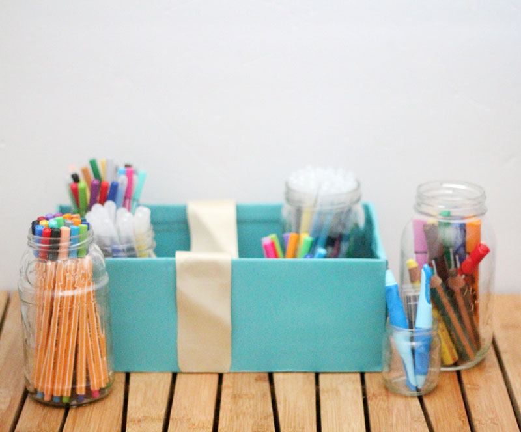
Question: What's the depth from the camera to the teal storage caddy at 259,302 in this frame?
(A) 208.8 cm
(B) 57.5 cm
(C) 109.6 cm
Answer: C

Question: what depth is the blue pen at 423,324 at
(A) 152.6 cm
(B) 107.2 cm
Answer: B

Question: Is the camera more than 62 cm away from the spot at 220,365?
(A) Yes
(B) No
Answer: A

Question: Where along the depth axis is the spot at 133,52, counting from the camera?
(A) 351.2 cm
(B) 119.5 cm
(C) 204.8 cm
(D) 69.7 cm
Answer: B

